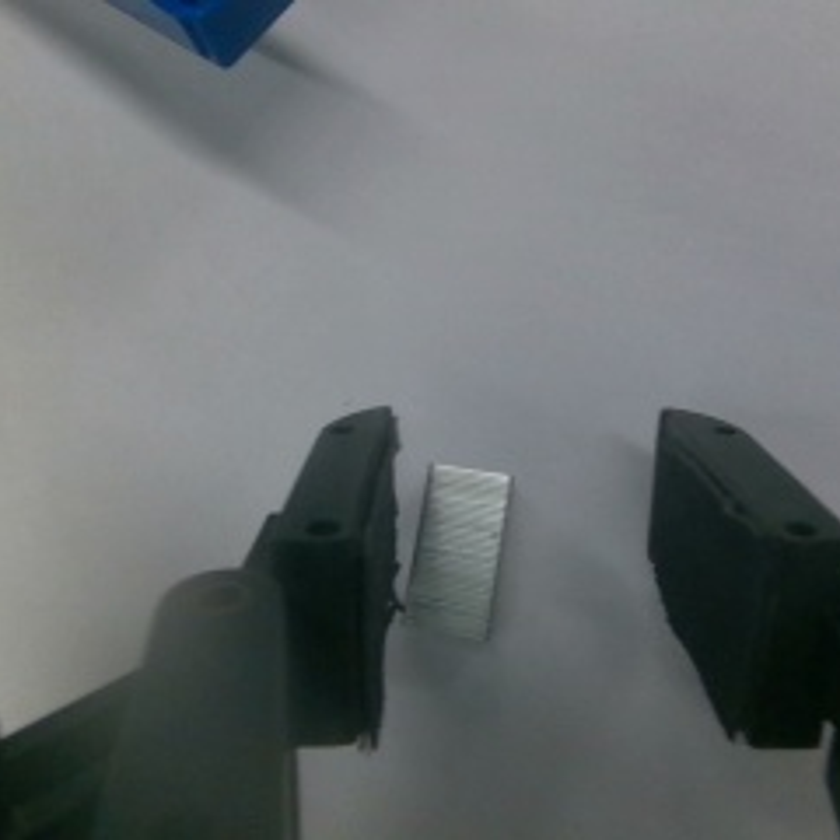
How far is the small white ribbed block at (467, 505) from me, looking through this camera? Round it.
Looks like 0.11 m.
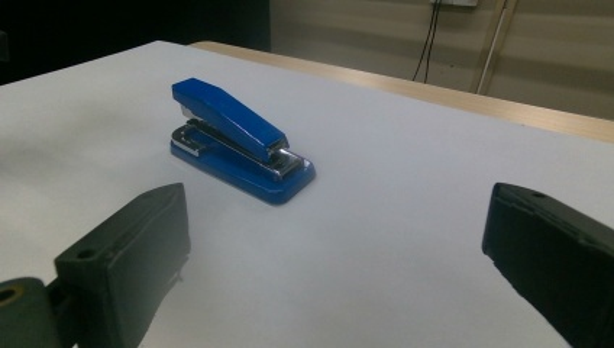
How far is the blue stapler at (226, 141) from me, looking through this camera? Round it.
Looks like 0.25 m.
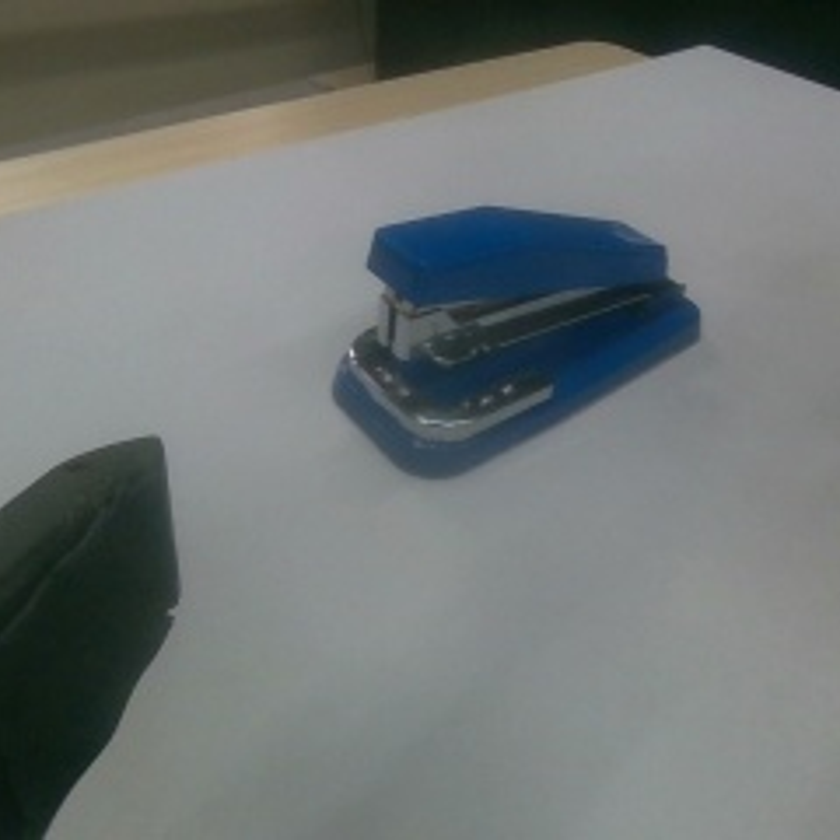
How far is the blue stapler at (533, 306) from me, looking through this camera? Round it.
Looks like 0.24 m.
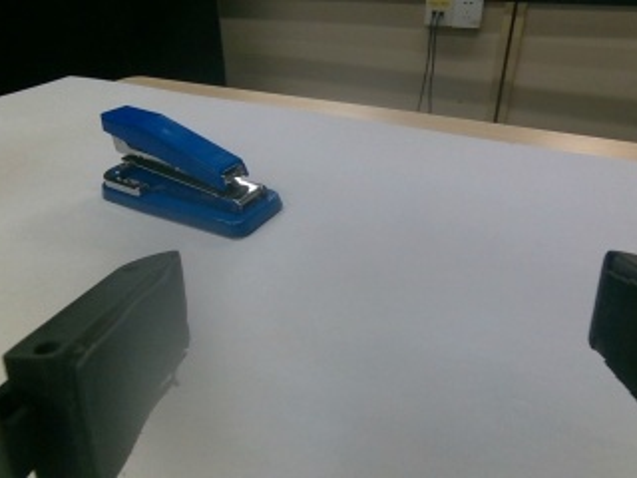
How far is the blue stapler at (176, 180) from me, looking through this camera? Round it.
Looks like 0.29 m.
